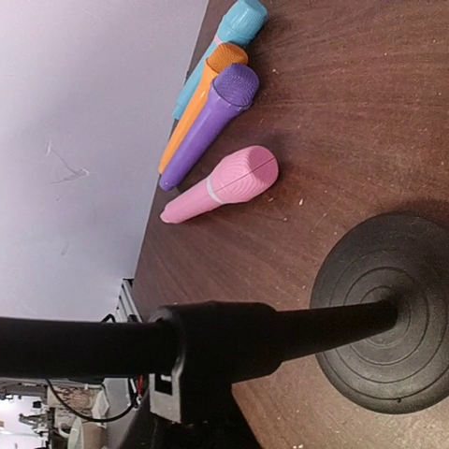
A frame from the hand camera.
Reading the picture as a north-up map, is the microphone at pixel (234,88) further south than the smooth pink mic? Answer: no
Swiping the smooth pink mic away from the gripper: right or left, from the camera's view? Answer: right
